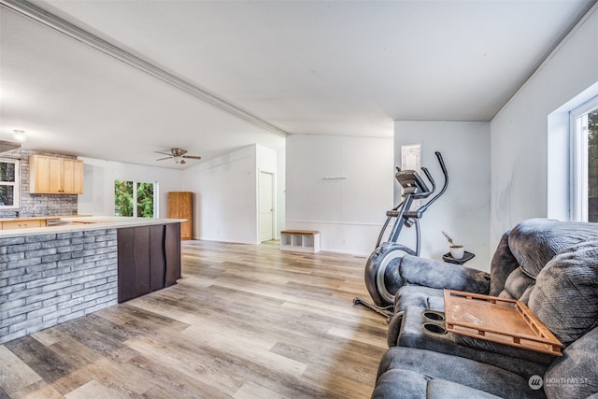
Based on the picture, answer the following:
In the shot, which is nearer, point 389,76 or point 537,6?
point 537,6

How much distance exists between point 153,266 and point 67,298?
0.88 meters

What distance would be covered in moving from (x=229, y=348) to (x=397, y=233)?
2.13m

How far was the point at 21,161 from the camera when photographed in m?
5.07

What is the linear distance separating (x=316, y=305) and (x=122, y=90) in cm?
355

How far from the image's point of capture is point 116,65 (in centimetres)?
268

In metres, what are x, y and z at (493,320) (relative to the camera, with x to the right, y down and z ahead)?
(0.85, 0.53, 1.11)

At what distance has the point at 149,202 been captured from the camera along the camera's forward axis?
7.41 metres

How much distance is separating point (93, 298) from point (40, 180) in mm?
4244

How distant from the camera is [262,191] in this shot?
690 centimetres

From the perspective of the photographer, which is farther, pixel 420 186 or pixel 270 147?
pixel 270 147

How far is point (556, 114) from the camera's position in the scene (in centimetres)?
198

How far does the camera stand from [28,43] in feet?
7.32

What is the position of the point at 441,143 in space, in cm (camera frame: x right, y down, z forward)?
(215, -85, 381)

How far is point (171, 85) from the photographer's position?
3.16 m

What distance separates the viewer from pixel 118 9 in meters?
1.88

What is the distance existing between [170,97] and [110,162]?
422 centimetres

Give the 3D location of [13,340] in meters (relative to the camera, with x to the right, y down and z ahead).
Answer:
(-2.35, 1.16, 2.08)

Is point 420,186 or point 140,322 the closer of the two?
point 140,322

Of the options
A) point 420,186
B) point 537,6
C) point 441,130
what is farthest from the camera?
point 441,130

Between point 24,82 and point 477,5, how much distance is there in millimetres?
4296

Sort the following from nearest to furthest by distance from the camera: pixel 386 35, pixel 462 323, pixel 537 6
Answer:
1. pixel 462 323
2. pixel 537 6
3. pixel 386 35

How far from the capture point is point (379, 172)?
5215mm
